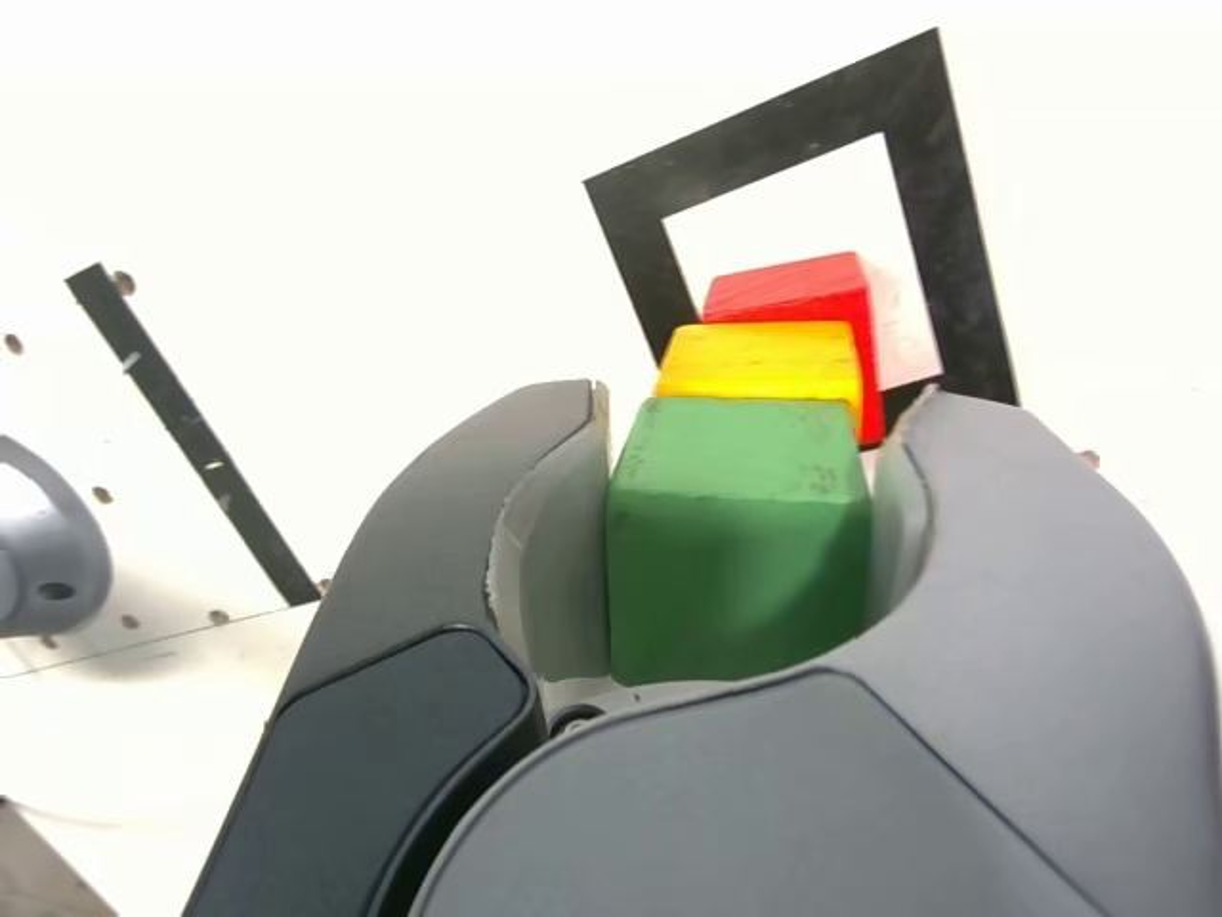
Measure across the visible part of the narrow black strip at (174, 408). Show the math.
Real size ~ 14.8 cm
Opposite edges: (82, 271), (305, 602)
Size in the image = sqrt((305 - 82)**2 + (602 - 271)**2) = 399 px
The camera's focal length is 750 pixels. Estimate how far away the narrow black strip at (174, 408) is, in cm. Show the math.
Distance from the camera = focal length * real size / size in the image = 750 * 14.8 / 399 = 27.8 cm
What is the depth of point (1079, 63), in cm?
17.6
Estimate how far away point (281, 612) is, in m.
0.32
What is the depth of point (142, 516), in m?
0.31
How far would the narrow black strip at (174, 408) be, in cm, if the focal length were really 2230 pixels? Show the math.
Distance from the camera = focal length * real size / size in the image = 2230 * 14.8 / 399 = 82.7 cm
